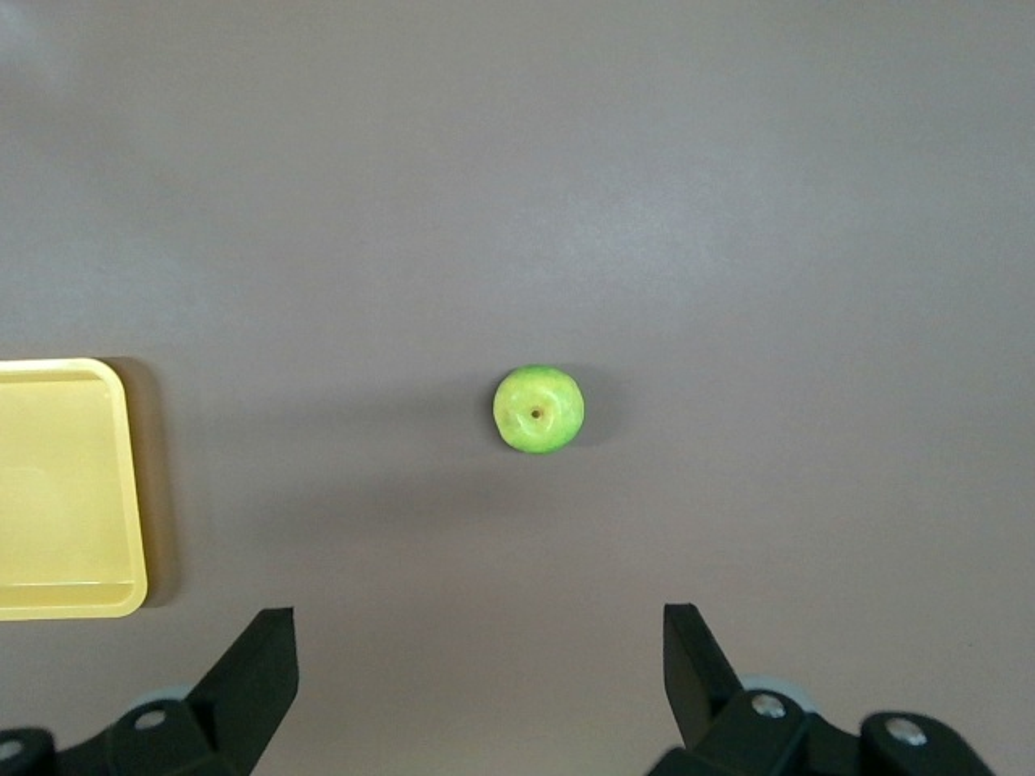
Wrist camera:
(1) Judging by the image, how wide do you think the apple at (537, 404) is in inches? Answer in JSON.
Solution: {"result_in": 3.1}
